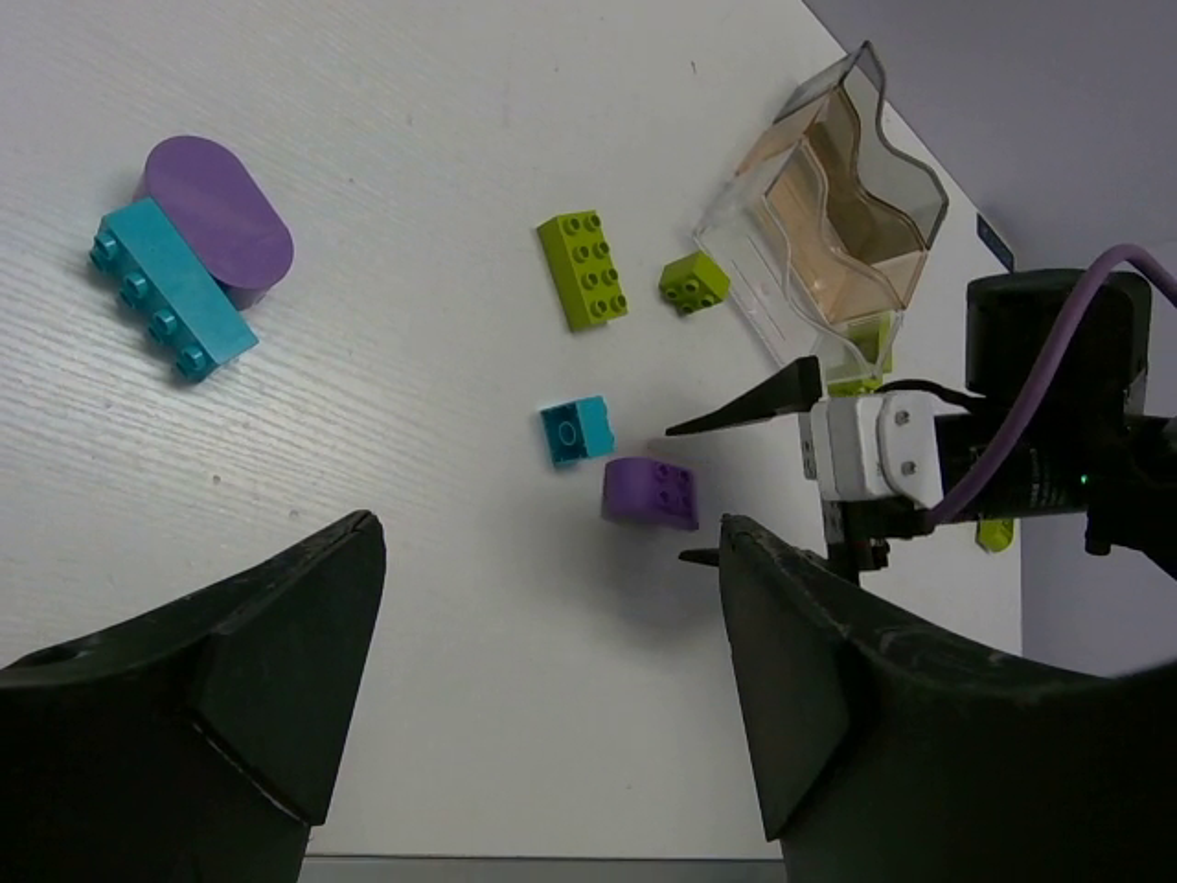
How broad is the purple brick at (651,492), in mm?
33
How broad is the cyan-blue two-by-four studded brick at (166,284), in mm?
30
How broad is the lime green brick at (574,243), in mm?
35
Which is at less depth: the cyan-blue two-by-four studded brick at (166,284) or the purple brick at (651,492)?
cyan-blue two-by-four studded brick
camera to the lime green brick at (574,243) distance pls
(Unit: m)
0.408
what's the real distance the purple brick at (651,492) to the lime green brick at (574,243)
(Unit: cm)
14.7
